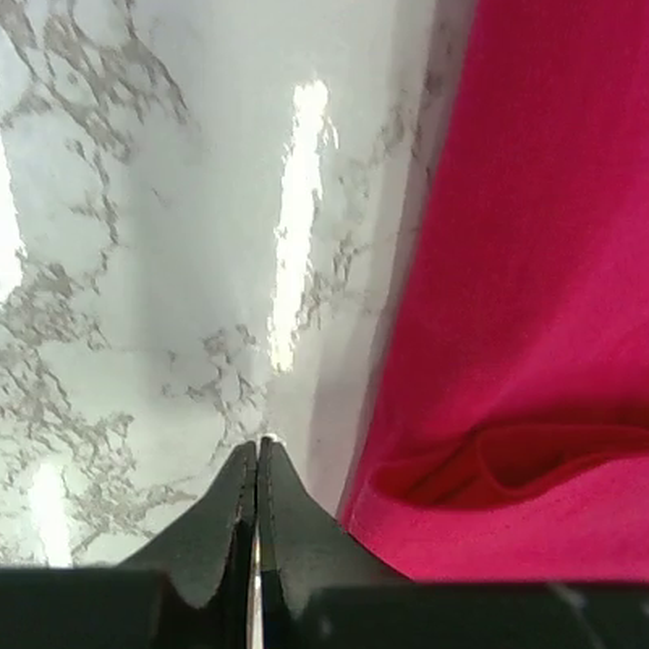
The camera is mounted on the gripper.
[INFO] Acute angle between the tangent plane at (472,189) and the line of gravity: 66 degrees
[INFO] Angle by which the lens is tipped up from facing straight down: 36 degrees
